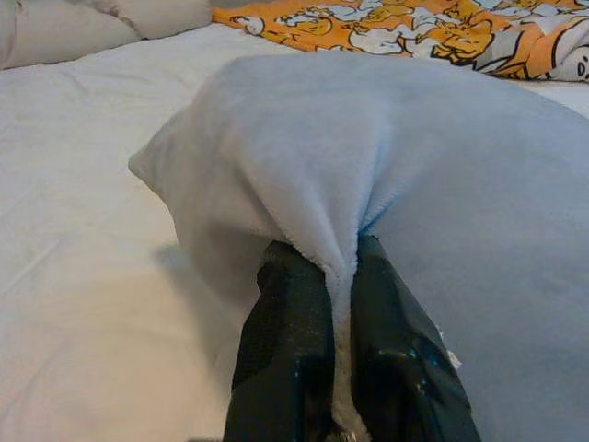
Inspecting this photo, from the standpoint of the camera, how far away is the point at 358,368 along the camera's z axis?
2.50 inches

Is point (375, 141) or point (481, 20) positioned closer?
point (375, 141)

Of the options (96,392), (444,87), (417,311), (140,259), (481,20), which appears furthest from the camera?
(481,20)

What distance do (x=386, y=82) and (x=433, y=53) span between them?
2.014 ft

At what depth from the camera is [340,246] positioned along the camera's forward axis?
77 mm

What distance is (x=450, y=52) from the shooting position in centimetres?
68.0

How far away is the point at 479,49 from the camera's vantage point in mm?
673

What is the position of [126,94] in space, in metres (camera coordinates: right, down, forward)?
(-0.320, -0.234, 0.687)

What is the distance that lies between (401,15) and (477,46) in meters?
0.40

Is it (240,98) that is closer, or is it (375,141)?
(375,141)

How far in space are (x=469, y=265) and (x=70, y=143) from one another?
605 mm

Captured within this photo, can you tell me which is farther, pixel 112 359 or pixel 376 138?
pixel 112 359

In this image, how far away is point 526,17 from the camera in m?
0.93

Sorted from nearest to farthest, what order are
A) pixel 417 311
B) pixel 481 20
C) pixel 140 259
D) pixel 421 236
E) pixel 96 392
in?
1. pixel 417 311
2. pixel 421 236
3. pixel 96 392
4. pixel 140 259
5. pixel 481 20

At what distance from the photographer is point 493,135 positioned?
13.0 centimetres

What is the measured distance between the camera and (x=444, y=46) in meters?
0.70

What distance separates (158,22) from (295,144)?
1040 mm

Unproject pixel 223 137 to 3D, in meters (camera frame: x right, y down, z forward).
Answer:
(-0.028, -0.031, 0.138)

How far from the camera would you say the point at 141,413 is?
0.25 m

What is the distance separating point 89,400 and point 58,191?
29.4 cm

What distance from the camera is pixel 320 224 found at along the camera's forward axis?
0.08 m

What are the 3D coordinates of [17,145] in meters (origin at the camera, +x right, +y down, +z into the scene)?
(-0.416, -0.111, 0.548)

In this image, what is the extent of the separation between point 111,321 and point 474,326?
0.30 meters
